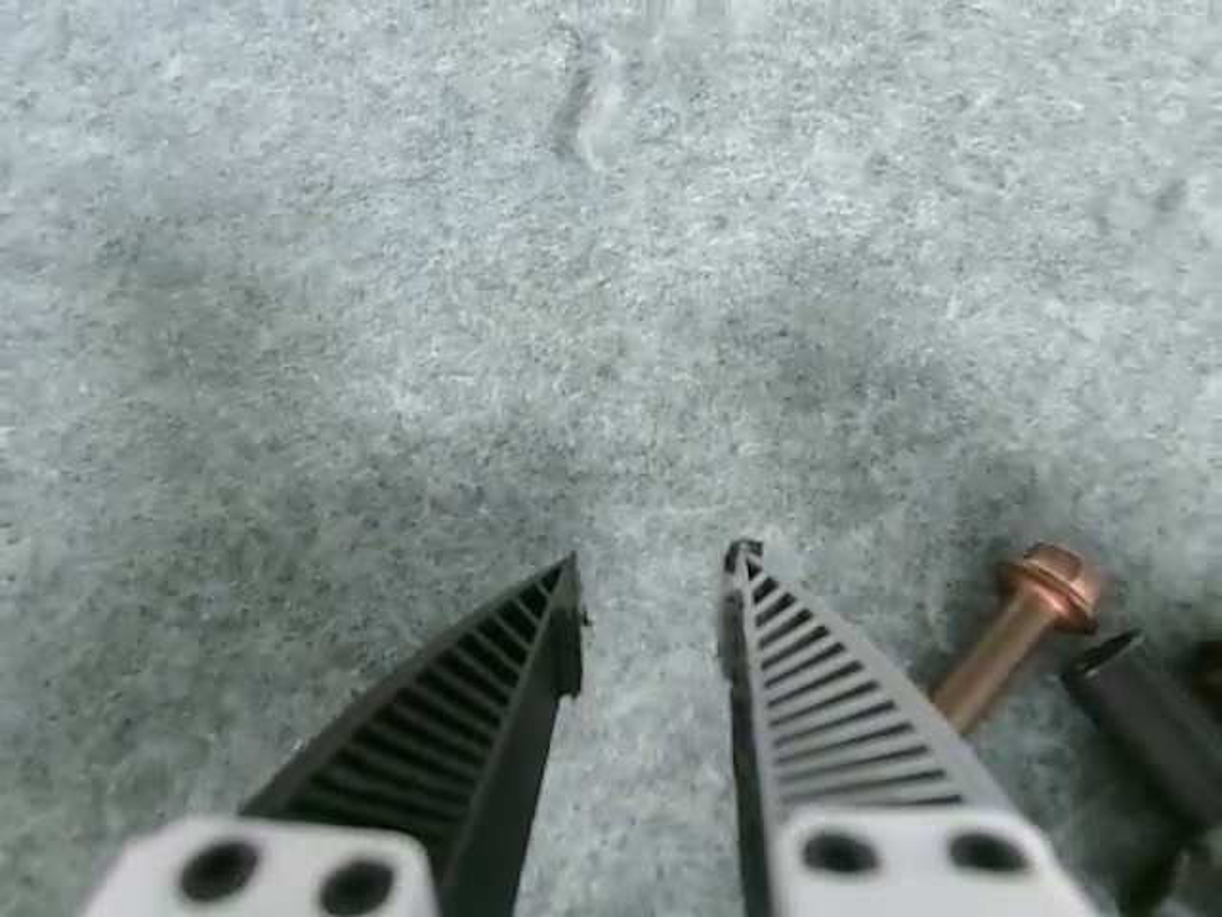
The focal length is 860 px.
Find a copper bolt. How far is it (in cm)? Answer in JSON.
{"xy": [1051, 583], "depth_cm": 16.2}
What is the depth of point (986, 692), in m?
0.16
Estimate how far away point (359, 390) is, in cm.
19.6
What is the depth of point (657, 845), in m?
0.16
